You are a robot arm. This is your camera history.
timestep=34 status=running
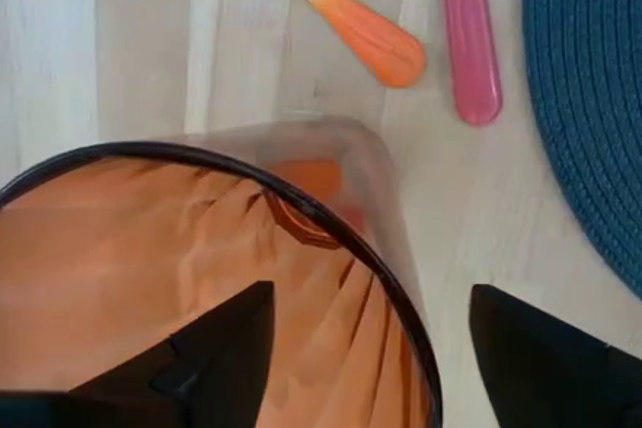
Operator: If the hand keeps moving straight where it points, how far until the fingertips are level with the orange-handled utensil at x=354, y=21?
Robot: 11.3 centimeters
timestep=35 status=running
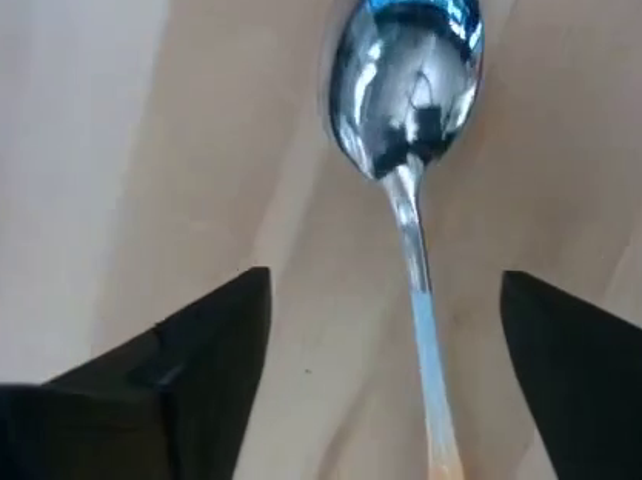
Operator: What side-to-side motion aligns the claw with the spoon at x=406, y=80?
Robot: right 0.4 centimeters
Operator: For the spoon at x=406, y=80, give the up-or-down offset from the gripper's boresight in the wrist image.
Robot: up 4.4 centimeters
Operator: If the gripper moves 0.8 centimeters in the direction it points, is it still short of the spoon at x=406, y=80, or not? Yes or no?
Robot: yes
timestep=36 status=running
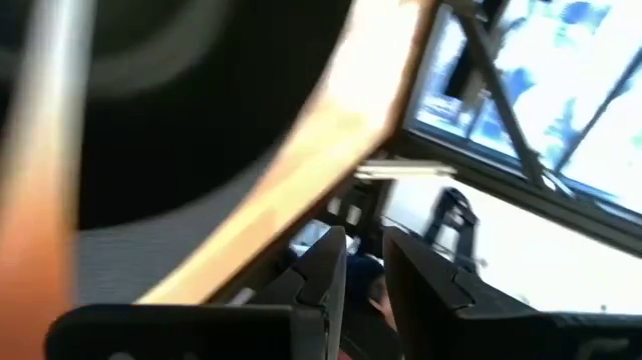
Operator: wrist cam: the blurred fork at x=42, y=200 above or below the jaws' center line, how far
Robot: up 1.2 centimeters
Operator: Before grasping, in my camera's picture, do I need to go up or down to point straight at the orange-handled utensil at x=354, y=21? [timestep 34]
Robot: up
